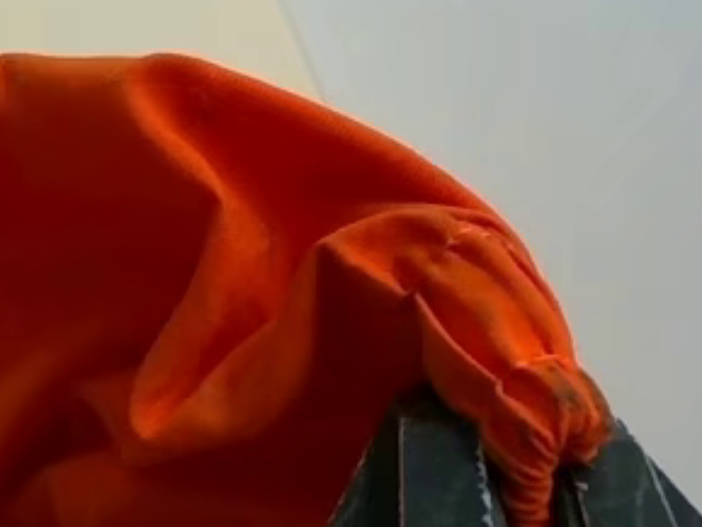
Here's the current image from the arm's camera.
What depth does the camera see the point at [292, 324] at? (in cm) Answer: It's roughly 9.4 cm from the lens.
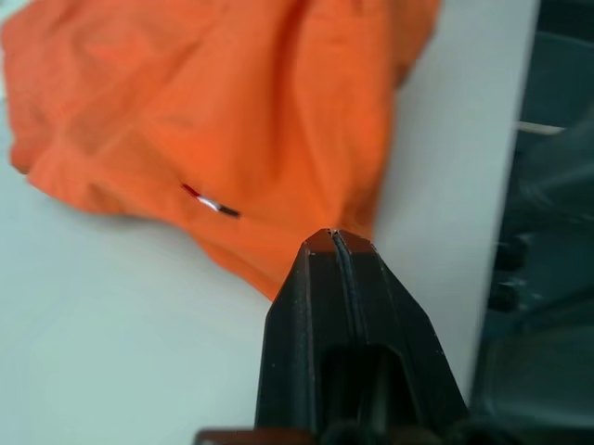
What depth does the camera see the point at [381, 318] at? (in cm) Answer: It's roughly 6.3 cm from the lens.
